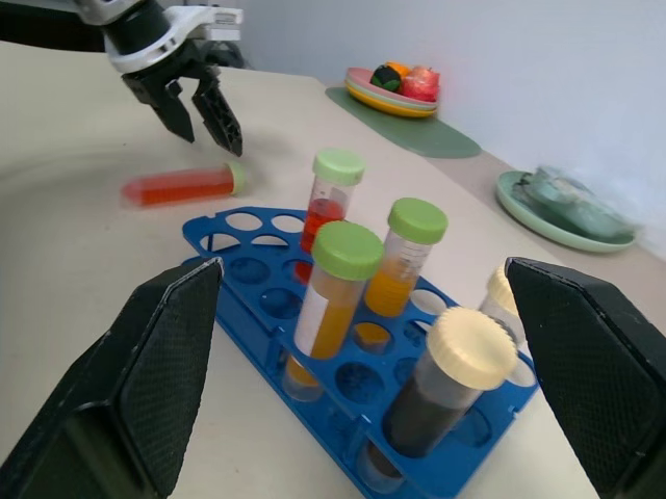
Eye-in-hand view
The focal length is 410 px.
Point to a cream cap. Answer: (472, 347)
Figure out whether the orange tube at (405, 258) or the point at (185, 201) is nearer the camera. Tell me briefly. Answer: Looks like the orange tube at (405, 258).
From this vantage point, how far off is the point at (329, 412)? (Unit: millimeters) Roughly is fine. Answer in a sentence. Answer: It's 254 millimetres away.
Does this frame include the yellow tube? Answer: Yes.
